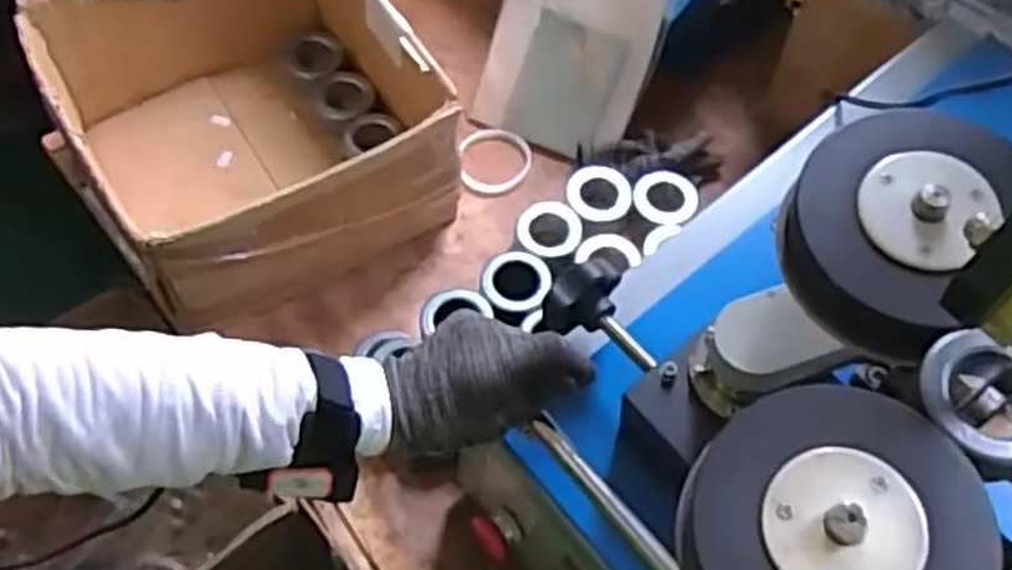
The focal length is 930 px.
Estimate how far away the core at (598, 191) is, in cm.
102.1
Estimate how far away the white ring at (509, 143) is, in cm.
106.0
